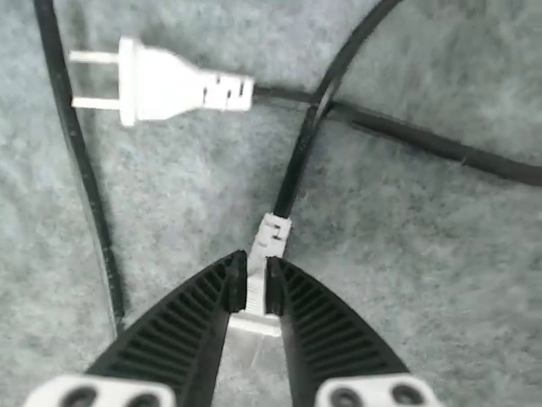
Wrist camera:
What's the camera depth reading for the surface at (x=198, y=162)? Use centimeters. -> 12.6cm
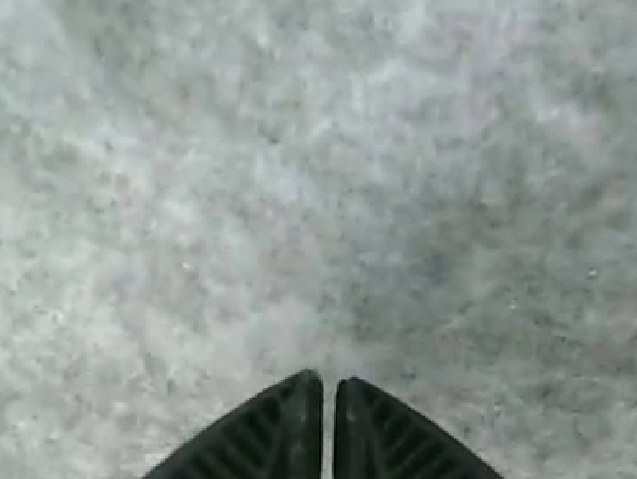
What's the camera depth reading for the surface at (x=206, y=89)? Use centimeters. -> 12.0cm
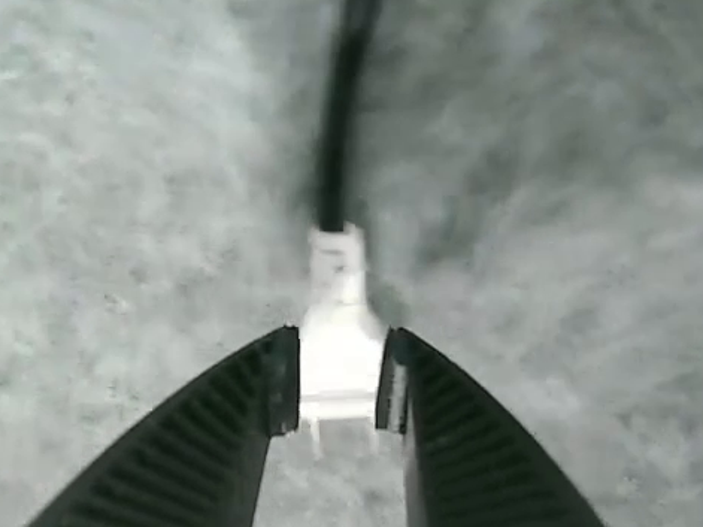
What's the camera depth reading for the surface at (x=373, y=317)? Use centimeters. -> 13.9cm
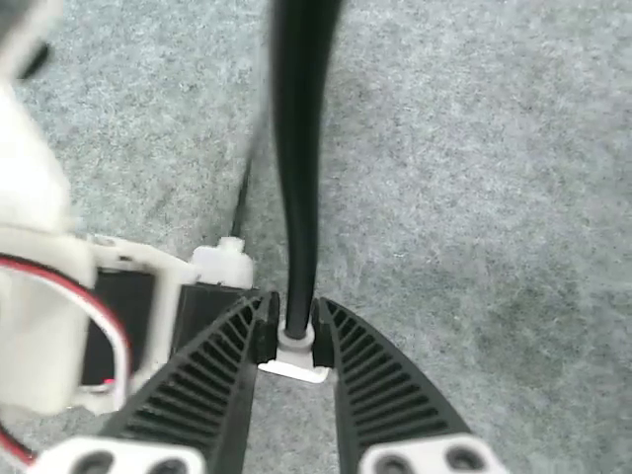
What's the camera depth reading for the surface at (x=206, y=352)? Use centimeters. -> 10.2cm
